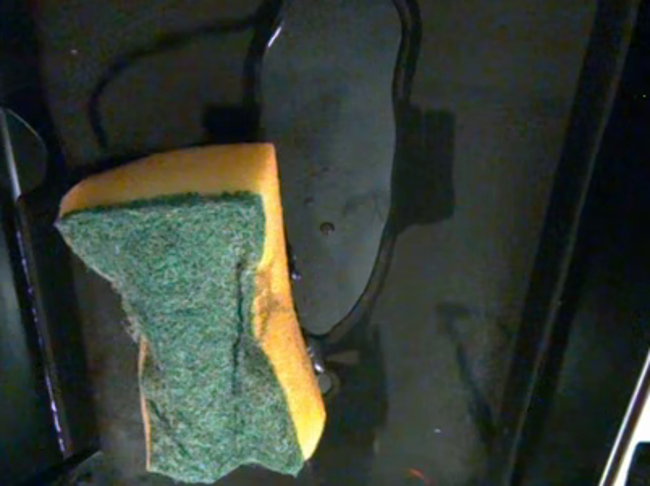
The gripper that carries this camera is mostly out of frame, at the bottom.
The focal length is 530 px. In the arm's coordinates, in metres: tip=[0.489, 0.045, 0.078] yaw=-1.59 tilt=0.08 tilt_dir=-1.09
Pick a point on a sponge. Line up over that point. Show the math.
Sponge: pixel (168, 223)
Going straight down, the gripper lands at: (354, 289)
Gap right in the picture ≈ -0.046 m
Gap up in the picture ≈ 0.033 m
Picture right, in the arm's axes = (cos(yaw), sin(yaw)) = (cos(-1.59), sin(-1.59)) = (-0.019, -1.000)
Picture up, in the arm's axes = (-sin(yaw), cos(yaw)) = (1.000, -0.019)
Move = gap right × picture right + gap up × picture up = -0.046 × (-0.019, -1.000) + 0.033 × (1.000, -0.019) = (0.034, 0.045) m
Target = tip + move = (0.489, 0.045) + (0.034, 0.045) = (0.523, 0.090) m
Length of the move = √(0.034² + 0.045²) = 0.056 m
Lined up before moving (within 0.02 m)? 0.056 ≥ 0.02, so no
